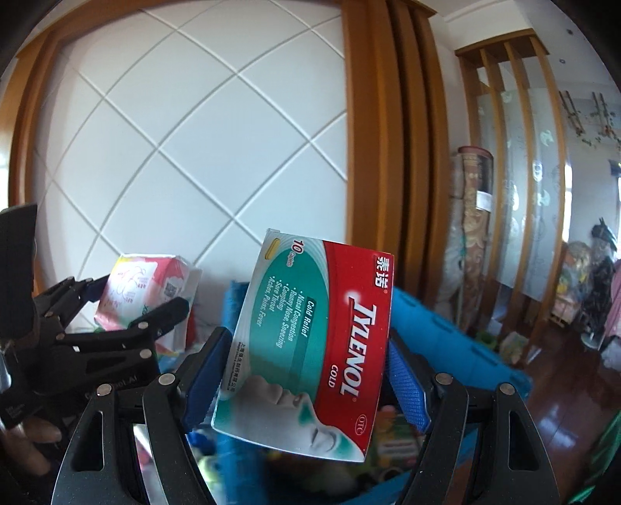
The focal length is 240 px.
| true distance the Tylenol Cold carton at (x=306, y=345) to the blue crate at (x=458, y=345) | 38.8 cm. |
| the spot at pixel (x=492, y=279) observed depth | 112.8 cm. |
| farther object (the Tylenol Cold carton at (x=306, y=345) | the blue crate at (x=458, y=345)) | The blue crate. |
